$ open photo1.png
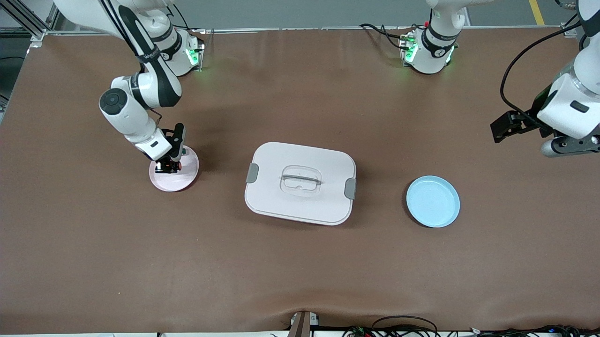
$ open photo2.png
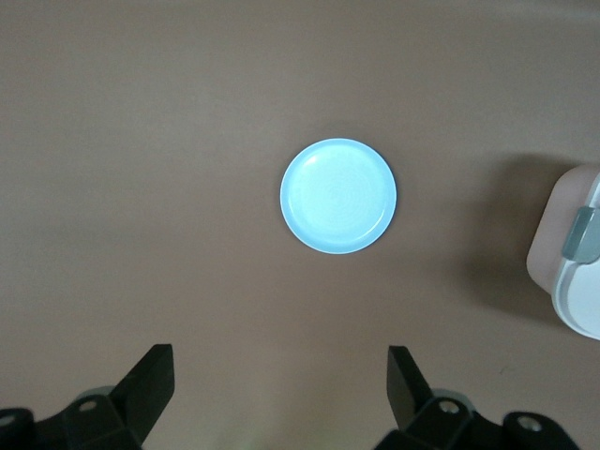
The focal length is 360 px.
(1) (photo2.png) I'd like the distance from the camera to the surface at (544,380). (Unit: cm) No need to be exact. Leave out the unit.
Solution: 62
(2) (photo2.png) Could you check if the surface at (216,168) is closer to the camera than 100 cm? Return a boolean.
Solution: True
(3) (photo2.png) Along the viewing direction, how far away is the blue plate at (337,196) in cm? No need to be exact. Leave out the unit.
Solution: 60
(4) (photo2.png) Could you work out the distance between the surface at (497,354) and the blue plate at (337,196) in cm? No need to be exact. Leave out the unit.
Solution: 39
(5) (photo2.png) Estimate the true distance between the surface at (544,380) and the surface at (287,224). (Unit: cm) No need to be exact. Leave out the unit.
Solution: 51
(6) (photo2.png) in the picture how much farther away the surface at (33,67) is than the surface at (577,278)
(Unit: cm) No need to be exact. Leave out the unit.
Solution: 20
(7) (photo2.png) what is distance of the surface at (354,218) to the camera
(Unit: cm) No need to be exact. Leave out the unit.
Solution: 60
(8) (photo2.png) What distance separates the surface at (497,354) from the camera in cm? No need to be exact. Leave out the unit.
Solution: 62
